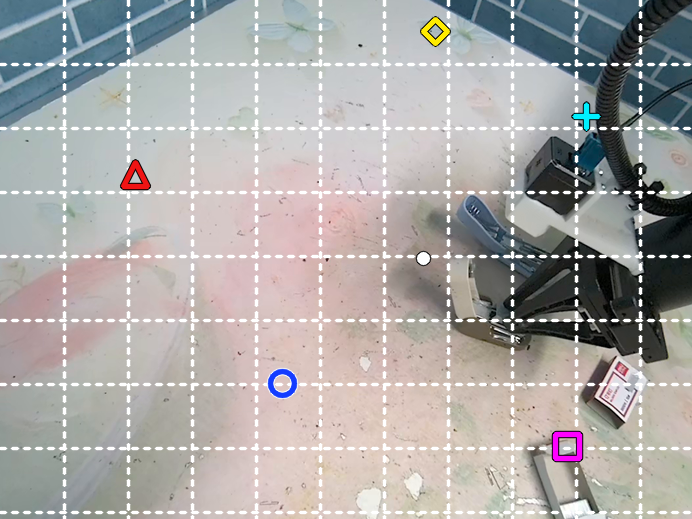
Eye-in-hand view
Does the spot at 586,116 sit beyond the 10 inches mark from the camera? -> yes
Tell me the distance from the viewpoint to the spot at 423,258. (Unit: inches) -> 16.6
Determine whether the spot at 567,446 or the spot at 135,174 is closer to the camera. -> spot at 567,446
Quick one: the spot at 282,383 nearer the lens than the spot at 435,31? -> yes
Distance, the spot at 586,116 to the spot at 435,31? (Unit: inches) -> 9.3
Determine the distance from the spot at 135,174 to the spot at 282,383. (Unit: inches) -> 9.5
